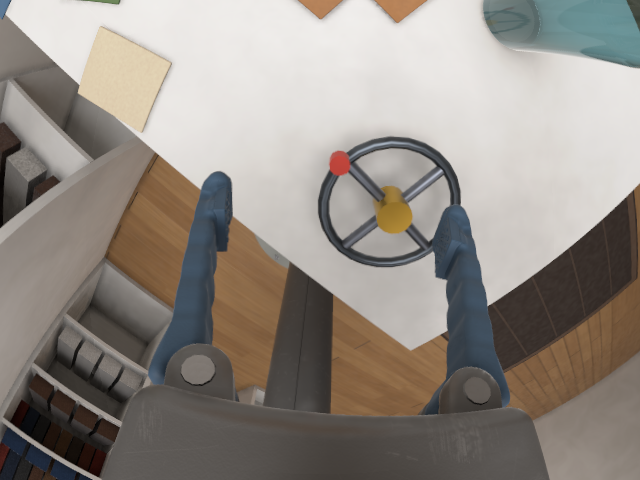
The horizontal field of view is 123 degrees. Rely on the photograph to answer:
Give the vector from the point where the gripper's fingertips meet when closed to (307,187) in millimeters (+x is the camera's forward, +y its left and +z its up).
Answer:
(181, 26, 45)

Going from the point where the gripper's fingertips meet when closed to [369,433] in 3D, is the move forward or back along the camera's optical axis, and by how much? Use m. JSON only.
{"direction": "back", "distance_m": 0.126}

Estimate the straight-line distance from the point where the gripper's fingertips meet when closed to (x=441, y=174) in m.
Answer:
0.148

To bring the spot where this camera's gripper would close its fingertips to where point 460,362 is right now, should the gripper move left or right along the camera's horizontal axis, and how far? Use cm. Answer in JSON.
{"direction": "right", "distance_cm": 3.7}

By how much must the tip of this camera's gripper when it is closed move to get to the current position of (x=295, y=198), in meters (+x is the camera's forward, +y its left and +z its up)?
(0.190, 0.041, 0.033)

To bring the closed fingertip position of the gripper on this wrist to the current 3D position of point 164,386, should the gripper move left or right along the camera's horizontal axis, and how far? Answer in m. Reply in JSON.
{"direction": "left", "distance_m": 0.045}

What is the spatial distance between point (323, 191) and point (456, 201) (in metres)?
0.137

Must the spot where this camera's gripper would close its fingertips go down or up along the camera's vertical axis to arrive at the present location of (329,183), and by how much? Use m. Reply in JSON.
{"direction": "up", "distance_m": 0.035}

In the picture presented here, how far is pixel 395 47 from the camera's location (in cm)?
25.9

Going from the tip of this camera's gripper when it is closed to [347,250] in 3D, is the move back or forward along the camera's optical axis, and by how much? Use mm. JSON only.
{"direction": "forward", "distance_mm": 148}

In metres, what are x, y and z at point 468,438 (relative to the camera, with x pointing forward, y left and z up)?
(0.048, -0.032, -0.043)

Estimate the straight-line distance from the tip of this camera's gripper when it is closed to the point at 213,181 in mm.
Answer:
73

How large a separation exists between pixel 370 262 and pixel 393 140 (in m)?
0.139

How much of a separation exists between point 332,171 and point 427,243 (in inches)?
5.57

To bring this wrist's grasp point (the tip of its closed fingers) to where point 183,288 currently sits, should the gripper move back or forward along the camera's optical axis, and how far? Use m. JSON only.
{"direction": "back", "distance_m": 0.083}

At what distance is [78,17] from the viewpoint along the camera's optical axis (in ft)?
0.716

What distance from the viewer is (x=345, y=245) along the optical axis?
32.0 cm

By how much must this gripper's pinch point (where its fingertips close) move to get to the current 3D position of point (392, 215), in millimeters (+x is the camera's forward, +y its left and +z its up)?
(104, -59, 5)

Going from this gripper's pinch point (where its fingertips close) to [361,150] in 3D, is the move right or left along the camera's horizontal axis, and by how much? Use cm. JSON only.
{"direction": "right", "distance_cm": 2.7}

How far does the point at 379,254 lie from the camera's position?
0.408 meters
